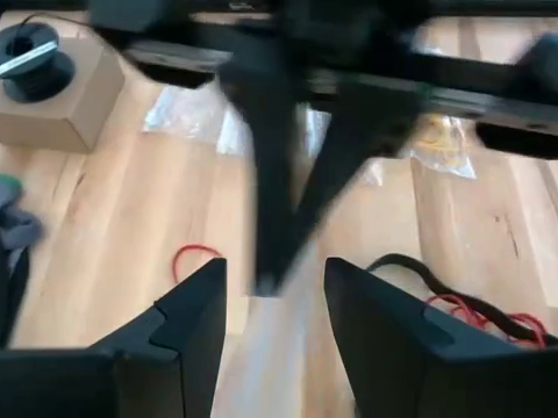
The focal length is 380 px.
The arm brings its fingertips to the small cardboard box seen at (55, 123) by translating the gripper 7 inches left, 1 inch up and 10 inches forward.
